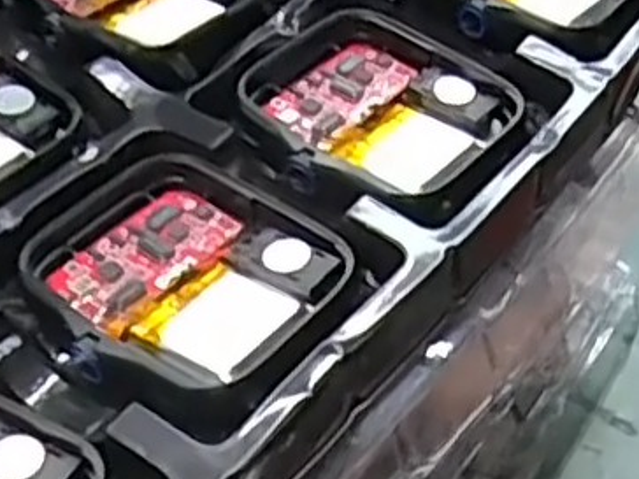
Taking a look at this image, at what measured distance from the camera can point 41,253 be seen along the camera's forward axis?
163 millimetres

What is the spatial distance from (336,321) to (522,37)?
0.073 m

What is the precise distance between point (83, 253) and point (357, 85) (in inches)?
2.28

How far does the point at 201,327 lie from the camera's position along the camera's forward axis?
157 mm

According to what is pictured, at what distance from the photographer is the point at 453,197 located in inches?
6.68

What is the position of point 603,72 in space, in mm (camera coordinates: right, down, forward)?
(49, -29, 185)

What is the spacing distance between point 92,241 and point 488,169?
0.064 meters

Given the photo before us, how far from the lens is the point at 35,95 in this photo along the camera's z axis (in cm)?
18.9

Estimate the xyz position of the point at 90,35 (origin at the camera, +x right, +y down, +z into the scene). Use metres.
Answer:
(-0.040, -0.036, 0.198)

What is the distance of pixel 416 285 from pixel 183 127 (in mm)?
51

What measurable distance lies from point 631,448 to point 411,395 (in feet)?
0.457

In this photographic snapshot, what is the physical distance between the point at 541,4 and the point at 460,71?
29 mm

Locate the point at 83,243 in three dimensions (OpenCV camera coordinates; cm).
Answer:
(-3.6, 0.1, 16.8)

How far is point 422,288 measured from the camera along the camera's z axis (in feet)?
0.517

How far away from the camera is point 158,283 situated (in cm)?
16.2

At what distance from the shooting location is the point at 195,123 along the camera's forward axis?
18.2 cm

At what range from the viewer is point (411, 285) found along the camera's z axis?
0.513ft

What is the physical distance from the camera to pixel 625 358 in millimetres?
296
